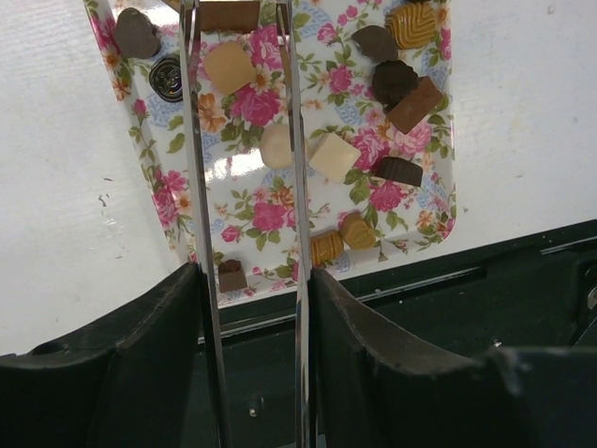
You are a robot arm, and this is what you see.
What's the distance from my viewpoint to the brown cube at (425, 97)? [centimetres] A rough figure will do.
Approx. 27 cm.
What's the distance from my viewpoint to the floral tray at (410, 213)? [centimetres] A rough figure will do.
Approx. 32 cm.
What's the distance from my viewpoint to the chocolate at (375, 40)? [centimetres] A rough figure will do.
Approx. 25 cm.
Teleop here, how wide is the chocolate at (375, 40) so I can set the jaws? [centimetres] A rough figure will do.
Approx. 2 cm.
